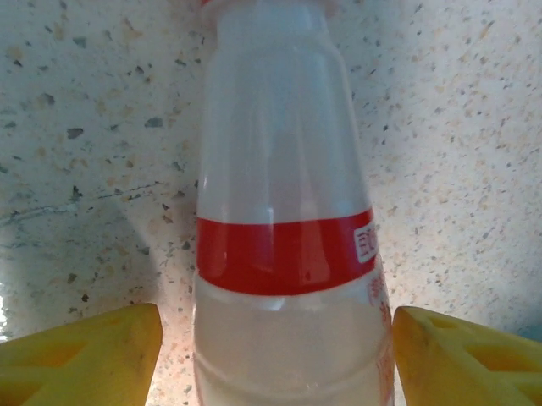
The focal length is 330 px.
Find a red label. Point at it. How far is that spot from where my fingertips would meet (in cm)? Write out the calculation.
Where the fingertips would meet: at (275, 323), depth ~ 9.3 cm
Red label: at (300, 257), depth ~ 7.5 cm
Ahead = object depth - fingertip depth = 7.5 - 9.3 = -1.8 cm
Right of the fingertips ~ 0.5 cm
Down from the fingertips ~ -2.2 cm
Straight-line distance = sqrt(ahead**2 + right**2 + down**2) = sqrt((-1.8)**2 + 0.5**2 + (-2.2)**2) = 2.9 cm
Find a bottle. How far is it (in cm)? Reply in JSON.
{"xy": [292, 326], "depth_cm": 7.5}
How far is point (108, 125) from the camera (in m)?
0.080
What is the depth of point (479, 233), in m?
0.174
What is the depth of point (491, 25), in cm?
13.4
